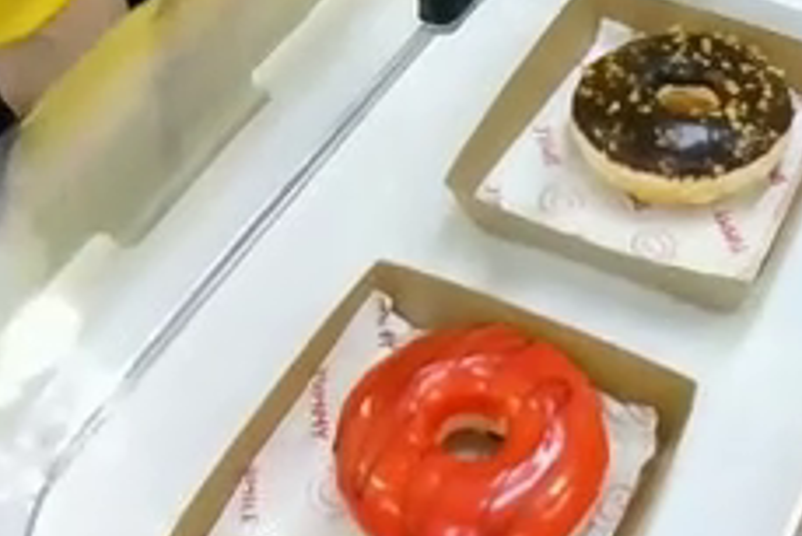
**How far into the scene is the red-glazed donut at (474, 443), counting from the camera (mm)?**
425 millimetres.

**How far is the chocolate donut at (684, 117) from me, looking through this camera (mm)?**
513 millimetres.

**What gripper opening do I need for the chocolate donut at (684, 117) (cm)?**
9.2 centimetres.

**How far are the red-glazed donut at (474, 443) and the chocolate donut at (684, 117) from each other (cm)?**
16.6 centimetres.

